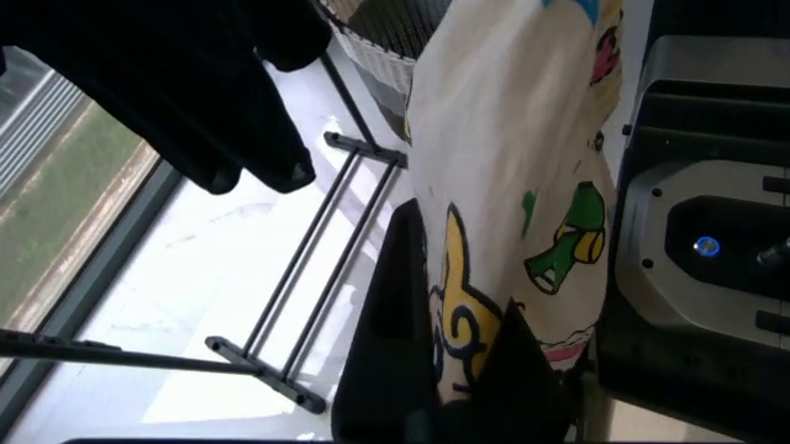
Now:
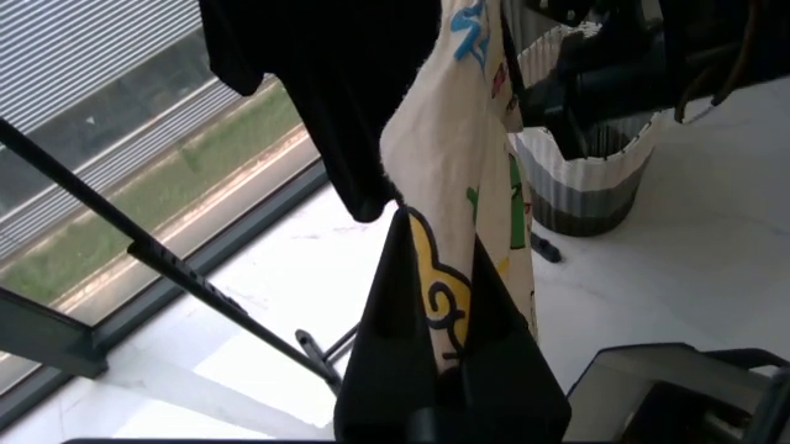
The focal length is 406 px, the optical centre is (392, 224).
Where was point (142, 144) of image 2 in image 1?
out of view
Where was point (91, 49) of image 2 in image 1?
out of view
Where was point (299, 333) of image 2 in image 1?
[209, 340]
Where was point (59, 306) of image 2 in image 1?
out of view
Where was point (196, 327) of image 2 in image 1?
[93, 380]
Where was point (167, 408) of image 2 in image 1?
out of view
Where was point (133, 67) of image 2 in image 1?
out of view
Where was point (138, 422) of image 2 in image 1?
out of view
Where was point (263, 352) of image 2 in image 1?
[179, 374]
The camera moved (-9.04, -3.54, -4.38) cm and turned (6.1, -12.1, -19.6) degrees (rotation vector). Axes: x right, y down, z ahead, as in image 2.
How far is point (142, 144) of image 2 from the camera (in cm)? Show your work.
Same point in image 1: out of view, so can't triangulate
Depth ≈ 126.0 cm
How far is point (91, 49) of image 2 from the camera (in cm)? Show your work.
Same point in image 1: out of view, so can't triangulate
Depth ≈ 106.1 cm
